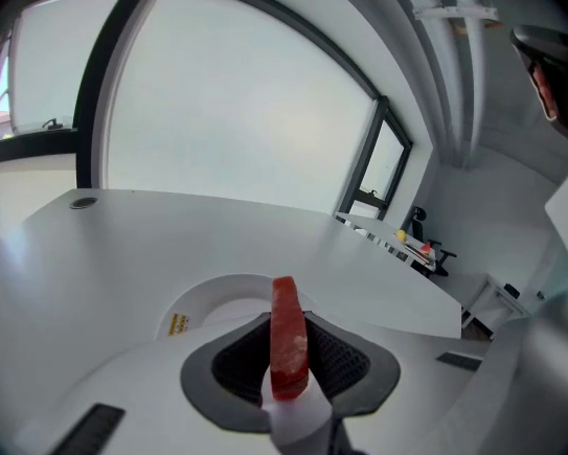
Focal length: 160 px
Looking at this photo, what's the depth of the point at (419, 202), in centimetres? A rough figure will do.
176 cm
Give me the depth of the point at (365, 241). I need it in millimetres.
516 mm
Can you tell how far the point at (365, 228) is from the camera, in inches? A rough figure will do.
30 in
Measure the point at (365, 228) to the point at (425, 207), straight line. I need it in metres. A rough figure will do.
2.27 m
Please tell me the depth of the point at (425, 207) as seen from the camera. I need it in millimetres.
2039 mm
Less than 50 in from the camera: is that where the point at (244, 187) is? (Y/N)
Y
